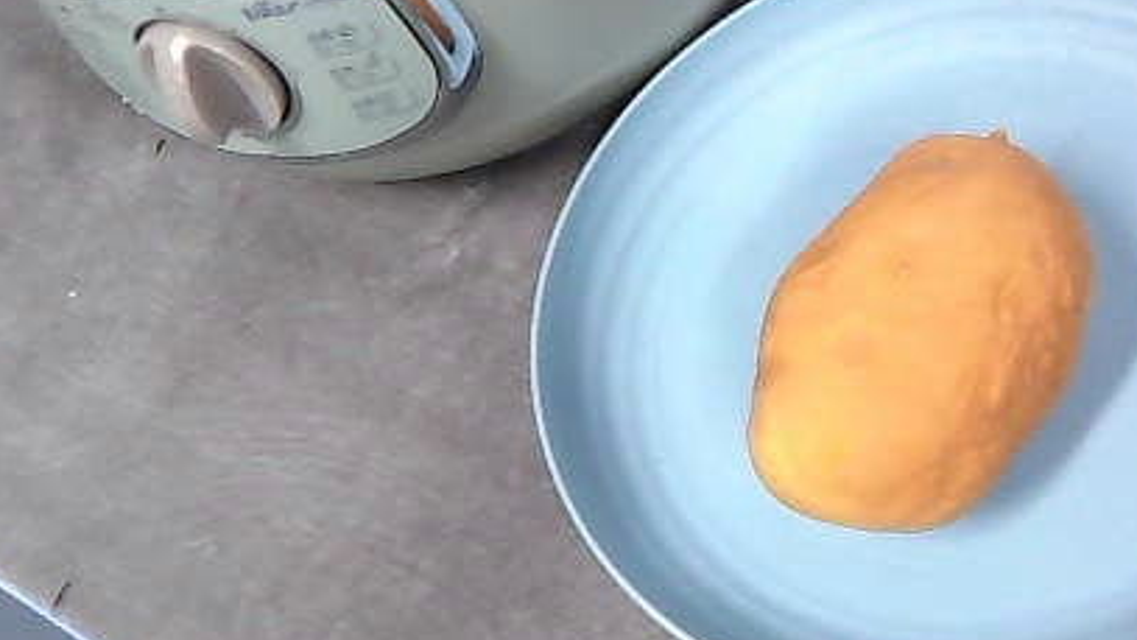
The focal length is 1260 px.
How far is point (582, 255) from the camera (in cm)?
33.7
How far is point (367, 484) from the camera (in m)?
0.360
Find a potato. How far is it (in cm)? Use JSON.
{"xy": [926, 322], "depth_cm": 25.5}
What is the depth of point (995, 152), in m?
0.270
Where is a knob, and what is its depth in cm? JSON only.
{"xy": [219, 85], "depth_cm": 31.2}
